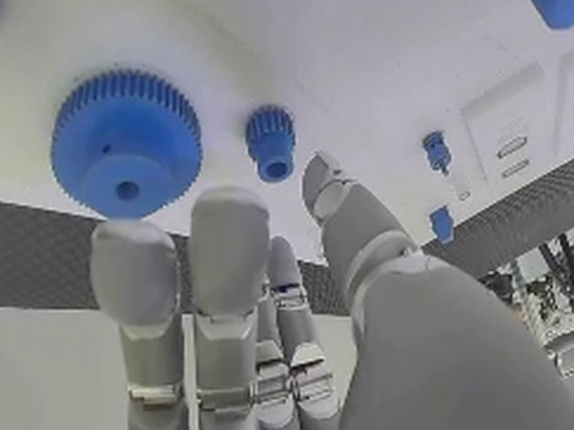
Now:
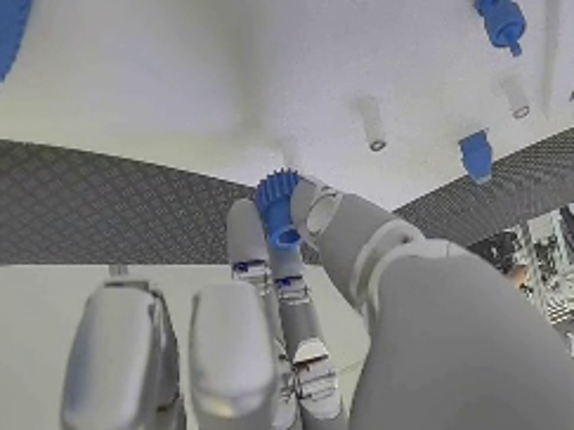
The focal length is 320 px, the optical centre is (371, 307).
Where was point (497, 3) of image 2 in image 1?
[434, 146]
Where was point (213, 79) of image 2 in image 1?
[277, 201]
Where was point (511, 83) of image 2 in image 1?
[455, 179]
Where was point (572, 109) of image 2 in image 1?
[506, 183]
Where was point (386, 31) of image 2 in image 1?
[371, 170]
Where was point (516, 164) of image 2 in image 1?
[473, 224]
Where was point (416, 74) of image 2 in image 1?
[392, 185]
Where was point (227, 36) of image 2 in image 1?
[288, 182]
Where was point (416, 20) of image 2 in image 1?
[388, 161]
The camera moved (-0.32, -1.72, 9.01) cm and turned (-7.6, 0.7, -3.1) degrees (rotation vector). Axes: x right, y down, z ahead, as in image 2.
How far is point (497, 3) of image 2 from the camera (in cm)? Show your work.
Same point in image 1: (434, 146)
Lens distortion: too large to triangulate
Depth by eye: about 8.8 cm
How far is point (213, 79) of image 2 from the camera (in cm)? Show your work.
Same point in image 1: (277, 201)
Lens distortion: too large to triangulate
Depth by eye: about 9.4 cm
